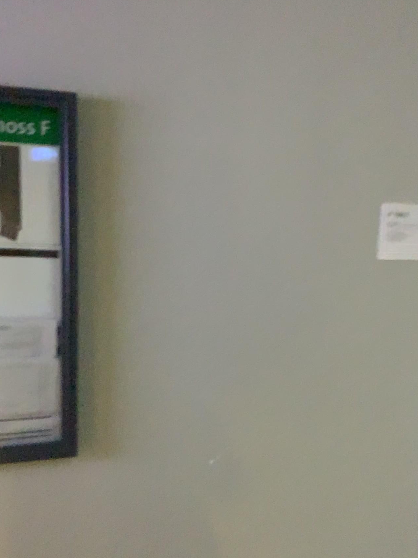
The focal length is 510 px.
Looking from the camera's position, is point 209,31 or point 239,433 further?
point 239,433

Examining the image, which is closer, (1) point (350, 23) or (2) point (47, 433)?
(2) point (47, 433)

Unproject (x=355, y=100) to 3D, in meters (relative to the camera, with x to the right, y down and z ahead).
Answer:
(0.53, -0.65, 1.88)

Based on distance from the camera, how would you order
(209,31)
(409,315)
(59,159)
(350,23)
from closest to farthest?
(59,159) → (209,31) → (350,23) → (409,315)

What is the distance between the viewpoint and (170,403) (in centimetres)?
178

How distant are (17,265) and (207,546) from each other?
1.20m

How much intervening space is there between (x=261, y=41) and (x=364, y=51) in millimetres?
405

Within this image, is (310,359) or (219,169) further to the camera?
(310,359)

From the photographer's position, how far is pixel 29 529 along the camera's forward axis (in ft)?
5.54

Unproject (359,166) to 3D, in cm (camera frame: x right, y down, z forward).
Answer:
(56, -42, 191)

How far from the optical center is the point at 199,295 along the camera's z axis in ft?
5.83

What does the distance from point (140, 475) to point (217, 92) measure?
1326 millimetres

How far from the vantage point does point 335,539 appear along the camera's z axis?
6.61 feet

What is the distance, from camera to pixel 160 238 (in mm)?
1724

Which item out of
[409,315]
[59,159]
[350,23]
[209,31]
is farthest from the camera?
[409,315]

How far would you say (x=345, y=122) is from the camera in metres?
1.87

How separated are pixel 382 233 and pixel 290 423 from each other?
794 mm

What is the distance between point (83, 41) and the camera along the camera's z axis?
1598 millimetres

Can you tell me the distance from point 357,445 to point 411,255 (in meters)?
0.77

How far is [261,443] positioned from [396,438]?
59 cm

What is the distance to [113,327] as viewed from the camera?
5.58 ft

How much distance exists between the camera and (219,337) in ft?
5.95

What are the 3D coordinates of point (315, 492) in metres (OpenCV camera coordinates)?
(0.41, 0.82, 1.98)
